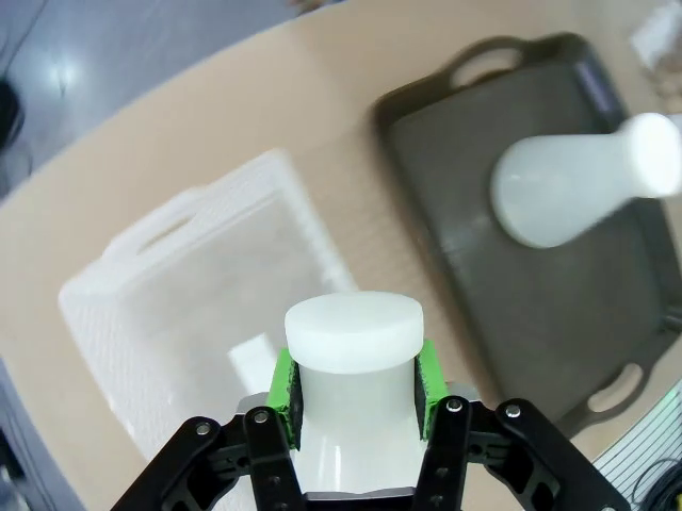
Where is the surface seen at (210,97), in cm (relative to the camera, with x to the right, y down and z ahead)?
(-12.1, -15.2, 32.3)

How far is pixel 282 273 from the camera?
331 millimetres

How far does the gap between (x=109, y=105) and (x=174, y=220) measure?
124.4cm

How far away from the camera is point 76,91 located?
3.671ft

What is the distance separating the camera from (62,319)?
318 millimetres

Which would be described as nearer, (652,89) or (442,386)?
(442,386)

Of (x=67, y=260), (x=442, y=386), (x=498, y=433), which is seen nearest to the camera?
(x=498, y=433)

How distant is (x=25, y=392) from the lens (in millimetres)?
314

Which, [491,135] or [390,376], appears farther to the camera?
[491,135]

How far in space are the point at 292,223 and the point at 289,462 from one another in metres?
0.258

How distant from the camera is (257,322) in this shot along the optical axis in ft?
1.083

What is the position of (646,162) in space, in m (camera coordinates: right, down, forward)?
(0.174, -0.056, 0.166)

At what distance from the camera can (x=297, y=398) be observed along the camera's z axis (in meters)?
0.128

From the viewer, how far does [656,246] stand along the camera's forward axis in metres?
0.353

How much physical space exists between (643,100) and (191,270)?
22.36 inches

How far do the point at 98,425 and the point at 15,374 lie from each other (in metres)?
0.126

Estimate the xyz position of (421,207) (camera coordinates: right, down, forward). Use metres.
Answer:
(0.071, -0.048, 0.333)

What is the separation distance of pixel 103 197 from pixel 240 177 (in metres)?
0.170

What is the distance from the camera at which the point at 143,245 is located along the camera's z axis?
0.861 ft

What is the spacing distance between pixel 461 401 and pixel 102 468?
0.408m

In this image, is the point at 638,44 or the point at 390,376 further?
the point at 638,44

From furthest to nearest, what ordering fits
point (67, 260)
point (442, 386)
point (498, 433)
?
point (67, 260) > point (442, 386) > point (498, 433)

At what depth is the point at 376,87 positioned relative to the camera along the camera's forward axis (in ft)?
1.096
